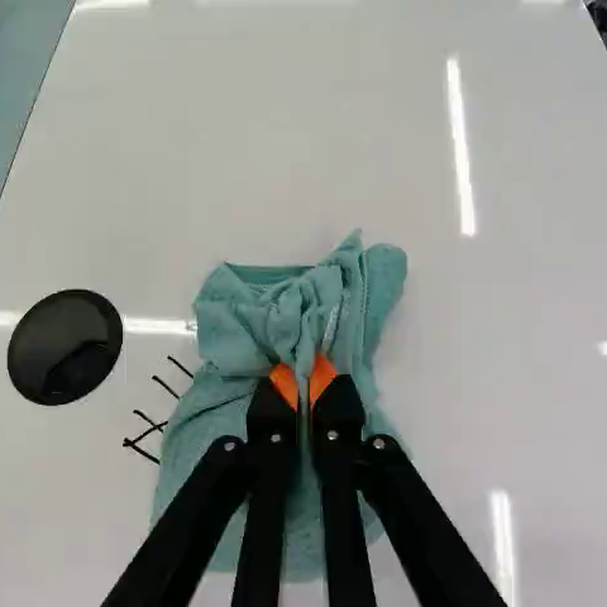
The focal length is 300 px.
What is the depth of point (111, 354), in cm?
22.5
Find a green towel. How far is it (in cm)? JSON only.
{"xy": [262, 316], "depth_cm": 17.5}
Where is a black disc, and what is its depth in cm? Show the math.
Pixel: (66, 340)
Edge pixels: (19, 391), (109, 302)
Apparent size = √((109 − 19)² + (391 − 302)²) = 127 px
Real size ≈ 9.0 cm
Depth = focal length × real size ÷ apparent size = 300 × 9.0 ÷ 127 = 21.3 cm
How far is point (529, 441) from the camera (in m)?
0.201
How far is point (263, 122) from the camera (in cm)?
27.9
